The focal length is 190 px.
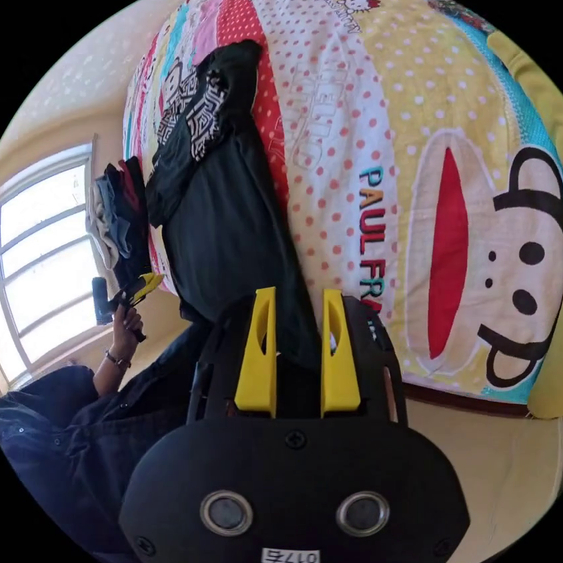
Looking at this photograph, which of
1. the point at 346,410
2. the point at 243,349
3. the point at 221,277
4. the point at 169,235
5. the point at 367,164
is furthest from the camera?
the point at 169,235

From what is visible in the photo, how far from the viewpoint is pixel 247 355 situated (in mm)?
75

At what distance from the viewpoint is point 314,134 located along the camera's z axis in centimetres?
12.9

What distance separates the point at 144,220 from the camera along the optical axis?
1.728ft

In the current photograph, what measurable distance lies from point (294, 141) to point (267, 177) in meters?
0.04

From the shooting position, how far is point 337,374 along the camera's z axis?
0.212 feet

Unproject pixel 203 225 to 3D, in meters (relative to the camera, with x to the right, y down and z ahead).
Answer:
(-0.117, -0.085, 0.262)

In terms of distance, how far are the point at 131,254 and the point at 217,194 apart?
0.58m

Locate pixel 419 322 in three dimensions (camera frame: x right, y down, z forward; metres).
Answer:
(0.101, 0.029, 0.112)

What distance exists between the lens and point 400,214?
4.18 inches

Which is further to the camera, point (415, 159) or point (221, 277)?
point (221, 277)

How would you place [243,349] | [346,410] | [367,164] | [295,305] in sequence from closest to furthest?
[346,410] → [243,349] → [367,164] → [295,305]

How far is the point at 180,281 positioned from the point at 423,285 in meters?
0.44

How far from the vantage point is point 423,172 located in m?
0.09

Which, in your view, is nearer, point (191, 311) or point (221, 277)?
point (221, 277)

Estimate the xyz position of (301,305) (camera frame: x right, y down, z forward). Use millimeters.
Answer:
(18, 22, 172)

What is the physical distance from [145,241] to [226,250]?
58.0cm

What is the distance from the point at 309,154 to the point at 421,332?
16.7 centimetres

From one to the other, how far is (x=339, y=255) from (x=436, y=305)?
0.08 metres

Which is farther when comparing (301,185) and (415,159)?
(301,185)

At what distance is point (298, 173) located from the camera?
149mm

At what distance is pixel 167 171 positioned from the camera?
287 mm

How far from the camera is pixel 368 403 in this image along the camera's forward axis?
0.05 metres
